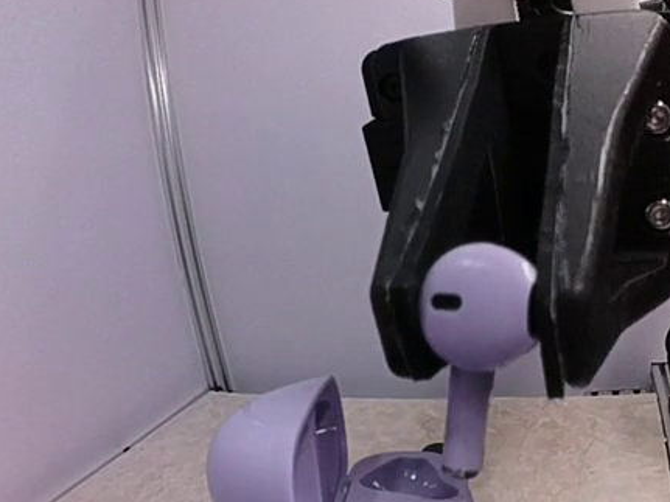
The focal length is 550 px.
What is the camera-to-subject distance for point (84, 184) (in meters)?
0.771

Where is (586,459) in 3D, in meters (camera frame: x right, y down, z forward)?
(0.260, 0.218, 0.502)

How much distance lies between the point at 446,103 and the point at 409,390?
78.4cm

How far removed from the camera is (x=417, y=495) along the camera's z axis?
8.2cm

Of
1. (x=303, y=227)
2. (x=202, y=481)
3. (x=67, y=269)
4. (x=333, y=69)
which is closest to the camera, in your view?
(x=202, y=481)

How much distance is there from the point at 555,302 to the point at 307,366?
34.47 inches

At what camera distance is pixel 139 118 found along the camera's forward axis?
0.883m

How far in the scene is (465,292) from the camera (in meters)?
0.066

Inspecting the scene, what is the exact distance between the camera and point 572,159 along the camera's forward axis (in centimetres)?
7.2

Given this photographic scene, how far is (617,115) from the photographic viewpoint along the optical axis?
75mm

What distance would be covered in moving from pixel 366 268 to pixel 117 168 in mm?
429

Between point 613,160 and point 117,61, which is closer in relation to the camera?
point 613,160

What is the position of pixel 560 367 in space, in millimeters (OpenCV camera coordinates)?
(29, 15, 65)

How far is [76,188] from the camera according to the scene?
0.759 metres

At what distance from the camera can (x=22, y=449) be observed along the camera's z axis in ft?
2.023

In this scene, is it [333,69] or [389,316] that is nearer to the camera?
[389,316]

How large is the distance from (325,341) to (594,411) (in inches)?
17.39

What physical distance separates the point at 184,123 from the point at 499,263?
92.8 cm

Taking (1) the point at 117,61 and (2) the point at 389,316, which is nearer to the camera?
(2) the point at 389,316

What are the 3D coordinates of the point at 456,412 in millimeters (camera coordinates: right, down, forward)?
(19, 25, 82)

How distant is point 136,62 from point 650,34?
0.936 m

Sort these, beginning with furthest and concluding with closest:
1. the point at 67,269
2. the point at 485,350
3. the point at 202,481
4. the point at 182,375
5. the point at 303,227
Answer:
the point at 182,375
the point at 303,227
the point at 67,269
the point at 202,481
the point at 485,350

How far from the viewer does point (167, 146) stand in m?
0.923
